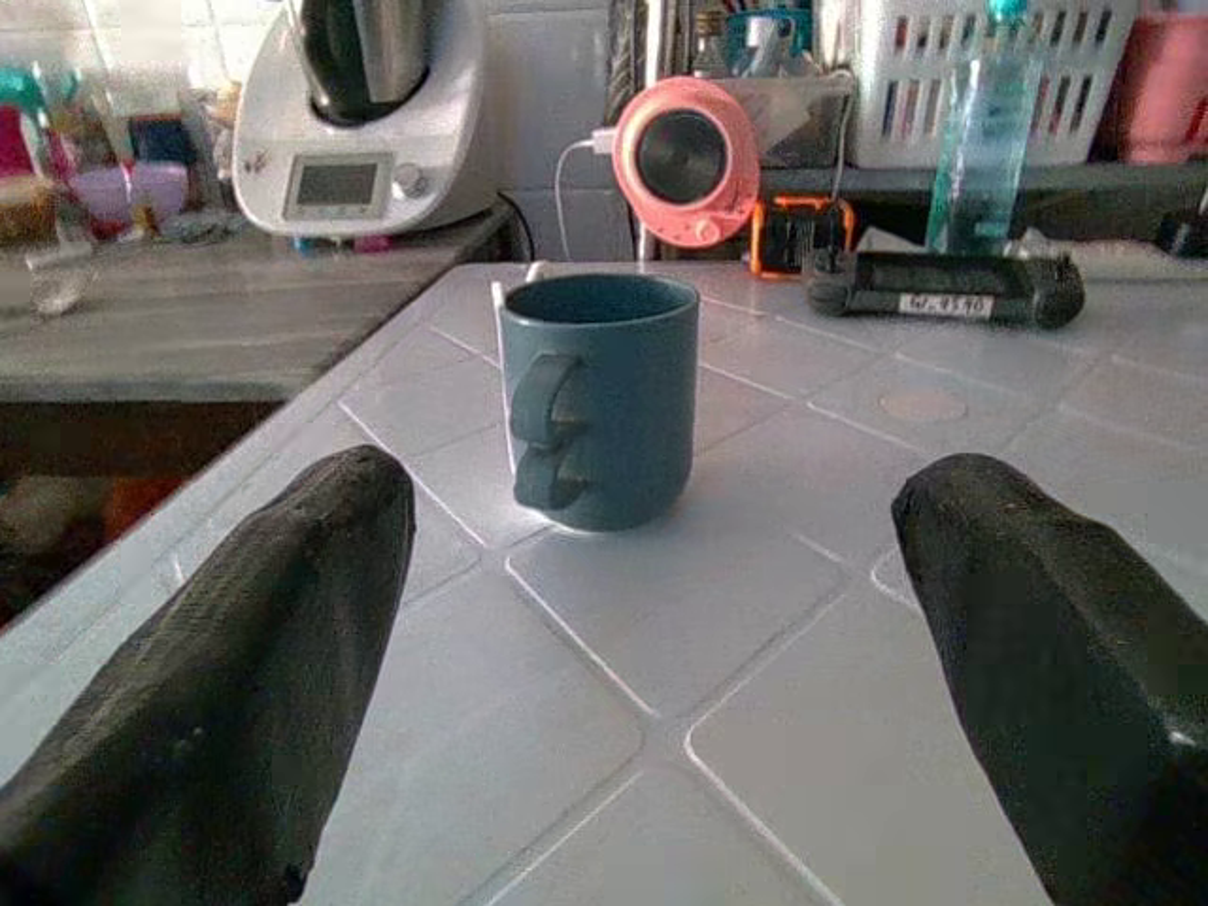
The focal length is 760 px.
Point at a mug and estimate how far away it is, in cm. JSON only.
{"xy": [595, 401], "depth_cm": 26.4}
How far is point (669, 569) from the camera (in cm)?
28.3
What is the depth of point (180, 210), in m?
1.001
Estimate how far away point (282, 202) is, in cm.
84.7
